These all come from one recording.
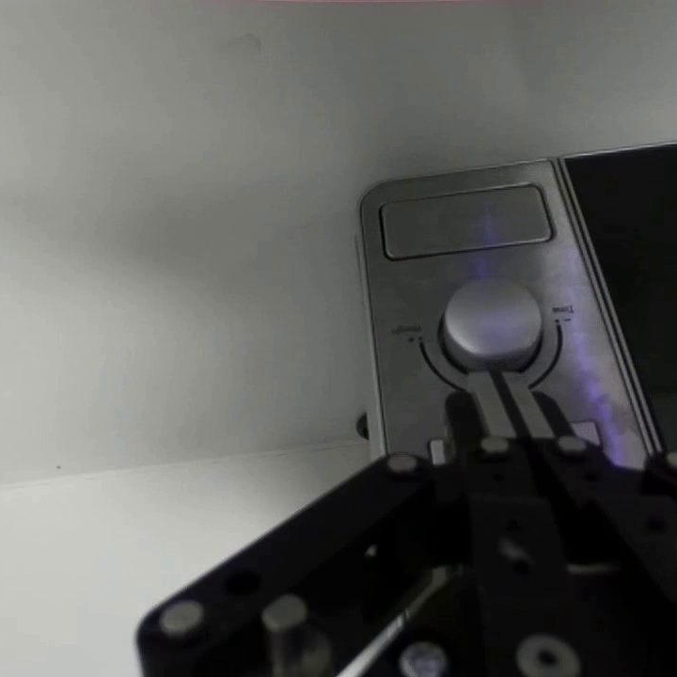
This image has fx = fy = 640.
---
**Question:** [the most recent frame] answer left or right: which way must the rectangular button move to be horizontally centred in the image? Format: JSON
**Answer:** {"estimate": "left"}

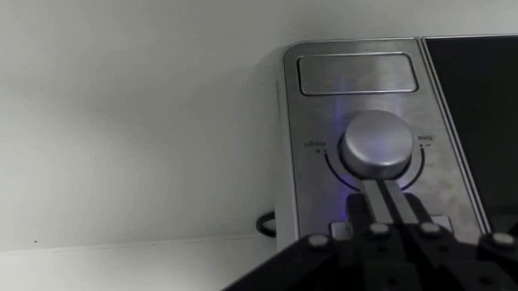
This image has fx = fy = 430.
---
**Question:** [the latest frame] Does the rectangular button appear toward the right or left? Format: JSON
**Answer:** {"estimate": "right"}

